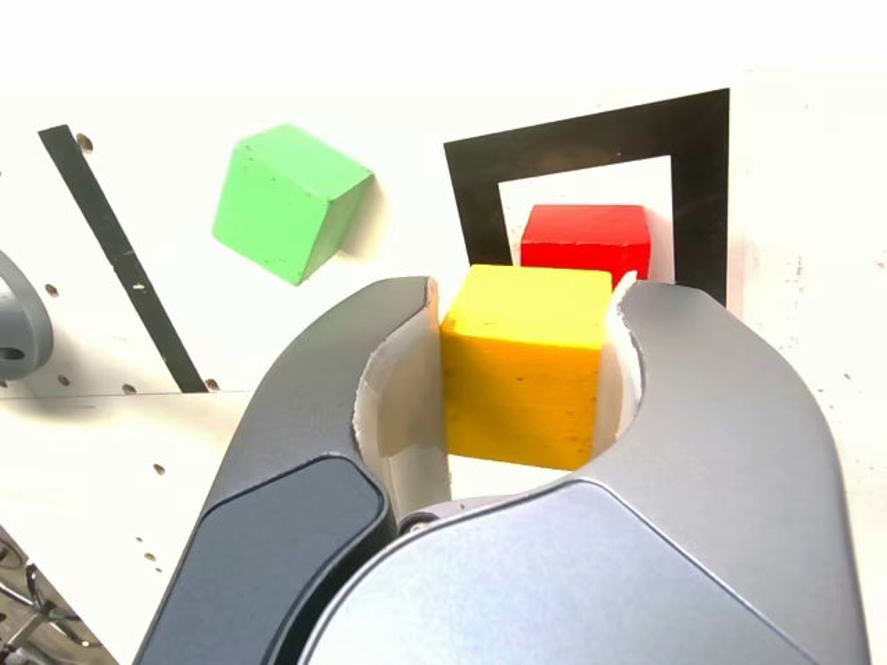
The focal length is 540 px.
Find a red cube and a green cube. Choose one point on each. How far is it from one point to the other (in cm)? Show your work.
Red cube: at (586, 243), depth ≈ 17.1 cm
Green cube: at (286, 201), depth ≈ 18.9 cm
Gap in the image plane ≈ 10.2 cm
Depth gap = 18.9 − 17.1 = 1.8 cm
Distance = √(gap in the image plane² + depth gap²) = √(10.2² + 1.8²) = 10.4 cm
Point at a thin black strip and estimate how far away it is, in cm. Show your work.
Position in the image: (125, 256)
Edges: (52, 128), (193, 392)
Span in pixels = √((193 − 52)² + (392 − 128)²) = 299 px
Real span ≈ 14.9 cm
Depth = focal length × real span / span in pixels = 540 × 14.9 / 299 = 26.9 cm
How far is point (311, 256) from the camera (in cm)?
19.9
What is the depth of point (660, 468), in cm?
6.3
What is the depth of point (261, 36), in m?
0.202
